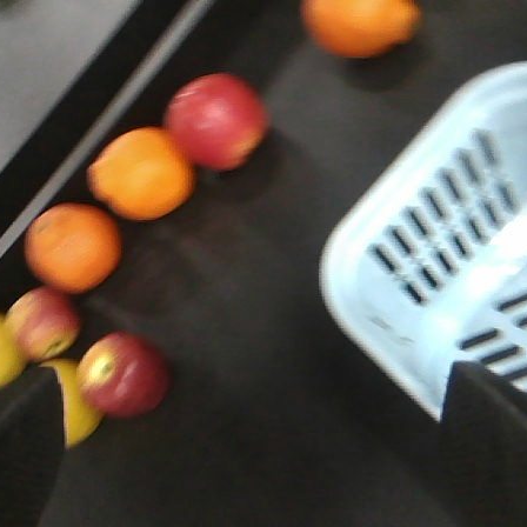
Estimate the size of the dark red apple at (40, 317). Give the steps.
Real span ≈ 7.2 cm
Opposite edges: (27, 292), (60, 352)
Span in the image = √((60 - 27)² + (352 - 292)²) = 68 px
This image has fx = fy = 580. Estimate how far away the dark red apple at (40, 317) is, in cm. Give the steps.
Distance from the camera = focal length × real span / span in the image = 580 × 7.2 / 68 = 61.4 cm
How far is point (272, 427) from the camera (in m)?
0.490
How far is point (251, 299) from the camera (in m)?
0.548
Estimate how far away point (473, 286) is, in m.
0.289
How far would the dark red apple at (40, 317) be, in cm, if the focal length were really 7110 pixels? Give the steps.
Distance from the camera = focal length × real span / span in the image = 7110 × 7.2 / 68 = 752.8 cm
